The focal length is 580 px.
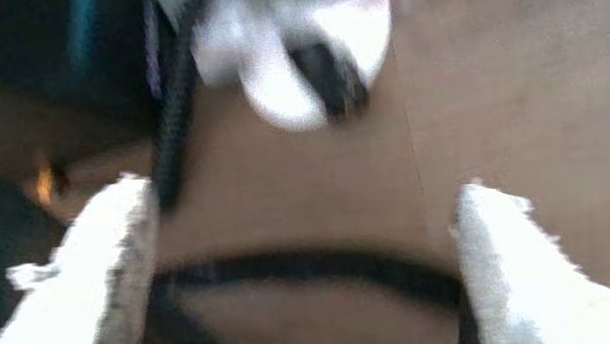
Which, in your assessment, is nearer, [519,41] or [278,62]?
[519,41]

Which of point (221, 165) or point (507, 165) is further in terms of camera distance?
point (221, 165)

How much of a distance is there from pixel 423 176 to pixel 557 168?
71mm

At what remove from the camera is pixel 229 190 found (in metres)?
0.420

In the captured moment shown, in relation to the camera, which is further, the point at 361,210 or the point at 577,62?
the point at 361,210

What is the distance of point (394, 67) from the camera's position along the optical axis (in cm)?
36.6

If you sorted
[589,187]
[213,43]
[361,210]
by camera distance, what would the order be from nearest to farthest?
[589,187], [361,210], [213,43]

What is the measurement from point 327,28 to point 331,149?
0.251 feet

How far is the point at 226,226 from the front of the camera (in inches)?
16.45

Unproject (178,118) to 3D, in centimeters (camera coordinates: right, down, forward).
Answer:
(-9.2, -3.8, 42.7)

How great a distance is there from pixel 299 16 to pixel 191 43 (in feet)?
0.261

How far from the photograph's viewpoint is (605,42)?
307 mm

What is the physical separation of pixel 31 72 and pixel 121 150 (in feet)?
0.409

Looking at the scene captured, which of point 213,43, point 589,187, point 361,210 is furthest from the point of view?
point 213,43

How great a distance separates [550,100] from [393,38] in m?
0.099

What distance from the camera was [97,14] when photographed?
1.312 ft

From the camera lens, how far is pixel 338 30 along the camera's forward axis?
1.253 feet

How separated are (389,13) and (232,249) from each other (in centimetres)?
18.6

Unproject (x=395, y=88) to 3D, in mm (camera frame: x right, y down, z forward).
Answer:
(54, -49, 364)

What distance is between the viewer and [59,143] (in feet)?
1.443

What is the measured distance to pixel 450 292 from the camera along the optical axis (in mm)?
321

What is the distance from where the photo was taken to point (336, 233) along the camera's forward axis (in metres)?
0.370

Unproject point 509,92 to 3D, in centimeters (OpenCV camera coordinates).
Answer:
(10.9, -4.1, 32.9)
